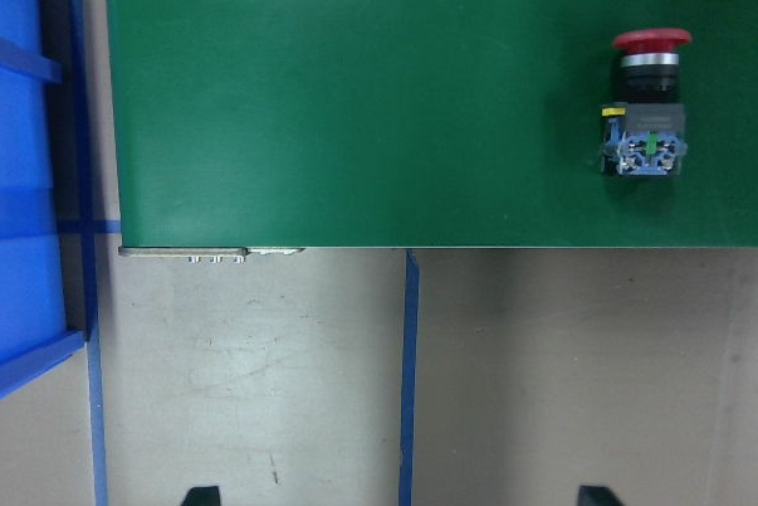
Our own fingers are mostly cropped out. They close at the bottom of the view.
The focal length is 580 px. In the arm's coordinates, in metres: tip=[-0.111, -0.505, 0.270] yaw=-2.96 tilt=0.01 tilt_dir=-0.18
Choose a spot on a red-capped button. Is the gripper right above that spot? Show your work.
Red-capped button: pixel (659, 39)
Spot straight below the gripper: (380, 323)
Error right in the image ≈ 0.151 m
Error up in the image ≈ 0.171 m
Image right, in the arm's axes = (cos(yaw), sin(yaw)) = (cos(-2.96), sin(-2.96)) = (-0.984, -0.181)
Image up, in the arm's axes = (-sin(yaw), cos(yaw)) = (0.181, -0.984)
Move = error right * image right + error up * image up = 0.151 * (-0.984, -0.181) + 0.171 * (0.181, -0.984) = (-0.118, -0.196) m
New position = tip + move = (-0.111, -0.505) + (-0.118, -0.196) = (-0.229, -0.701) m
Length of the move = sqrt((-0.118)^2 + (-0.196)^2) = 0.229 m
Lined up (within 0.02 m)? 0.229 >= 0.02, so no
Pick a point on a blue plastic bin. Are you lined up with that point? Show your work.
Blue plastic bin: pixel (10, 335)
Spot straight below the gripper: (380, 323)
Error right in the image ≈ -0.233 m
Error up in the image ≈ 0.010 m, after correcting for the viewing angle (in raw pixels, the point is below the landing spot)
Image right, in the arm's axes = (cos(yaw), sin(yaw)) = (cos(-2.96), sin(-2.96)) = (-0.984, -0.181)
Image up, in the arm's axes = (-sin(yaw), cos(yaw)) = (0.181, -0.984)
Move = error right * image right + error up * image up = -0.233 * (-0.984, -0.181) + 0.010 * (0.181, -0.984) = (0.231, 0.032) m
New position = tip + move = (-0.111, -0.505) + (0.231, 0.032) = (0.120, -0.473) m
Length of the move = sqrt(0.231^2 + 0.032^2) = 0.233 m
Lined up (within 0.02 m)? 0.233 >= 0.02, so no
